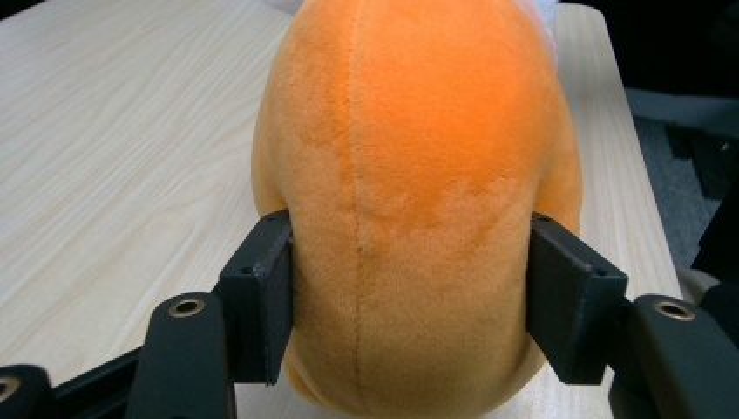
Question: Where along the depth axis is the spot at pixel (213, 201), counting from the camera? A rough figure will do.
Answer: 21cm

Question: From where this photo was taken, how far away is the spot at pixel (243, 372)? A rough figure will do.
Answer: 7cm

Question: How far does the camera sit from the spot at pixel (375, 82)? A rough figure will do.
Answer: 8cm

